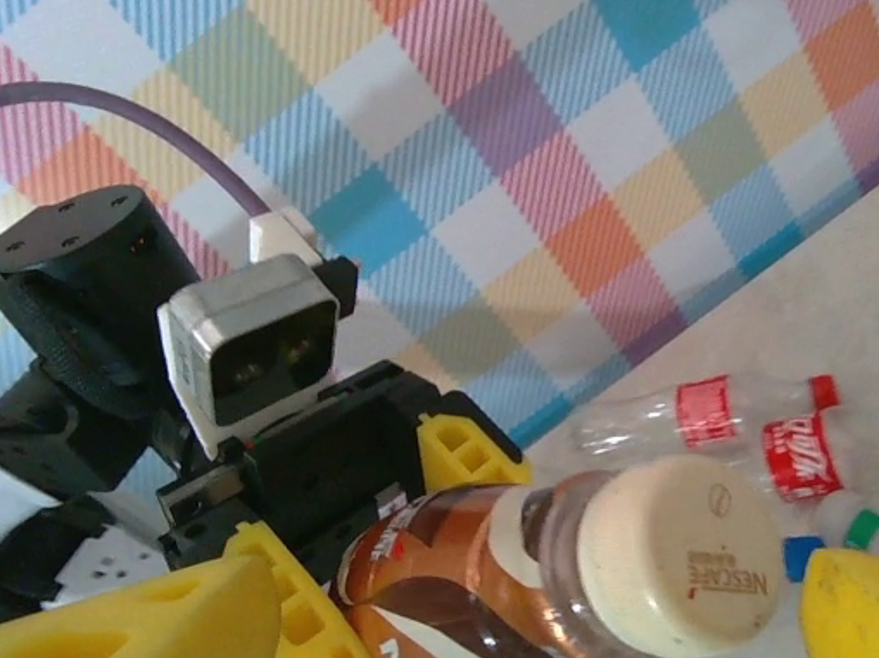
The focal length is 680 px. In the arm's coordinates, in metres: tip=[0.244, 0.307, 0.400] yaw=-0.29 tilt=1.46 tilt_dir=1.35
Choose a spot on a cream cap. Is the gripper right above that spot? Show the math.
Cream cap: pixel (682, 560)
Going straight down, the gripper lands: below the image
Offset right in the image ≈ 0.016 m
Offset up in the image ≈ 0.010 m
Image right, in the arm's axes = (cos(yaw), sin(yaw)) = (cos(-0.29), sin(-0.29)) = (0.958, -0.286)
Image up, in the arm's axes = (-sin(yaw), cos(yaw)) = (0.286, 0.958)
Move = offset right × image right + offset up × image up = 0.016 × (0.958, -0.286) + 0.010 × (0.286, 0.958) = (0.018, 0.005) m
Goal = tip + move = (0.244, 0.307) + (0.018, 0.005) = (0.262, 0.312) m
Length of the move = √(0.018² + 0.005²) = 0.019 m
Lined up (within 0.02 m)? 0.019 < 0.02, so yes
